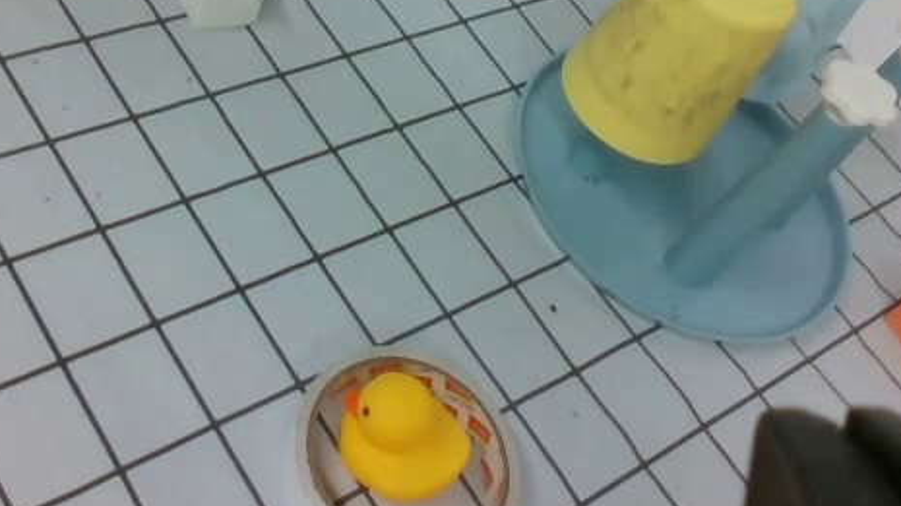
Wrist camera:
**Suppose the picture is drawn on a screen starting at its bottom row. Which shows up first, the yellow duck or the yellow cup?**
The yellow duck.

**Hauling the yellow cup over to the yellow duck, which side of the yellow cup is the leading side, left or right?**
Left.

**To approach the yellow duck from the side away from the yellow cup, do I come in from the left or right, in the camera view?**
Left.

